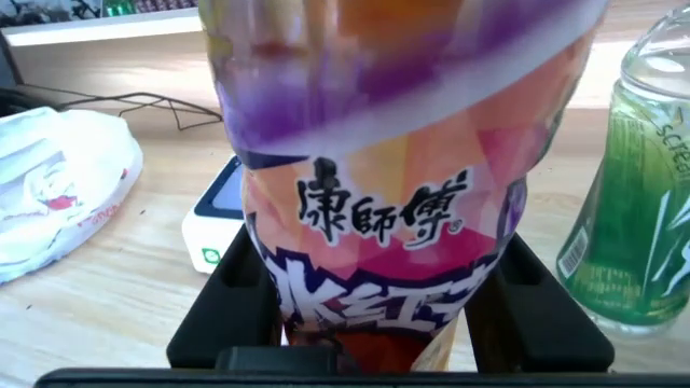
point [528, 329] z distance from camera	69 mm
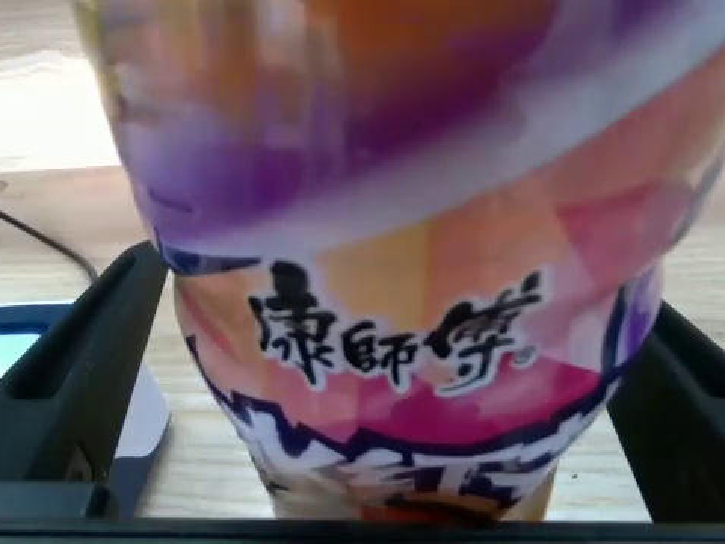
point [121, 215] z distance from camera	346 mm
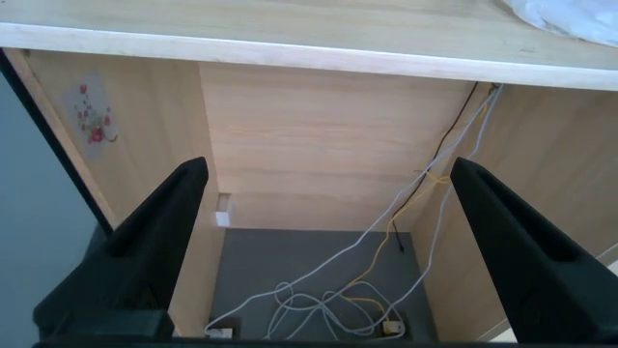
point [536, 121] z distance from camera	701 mm
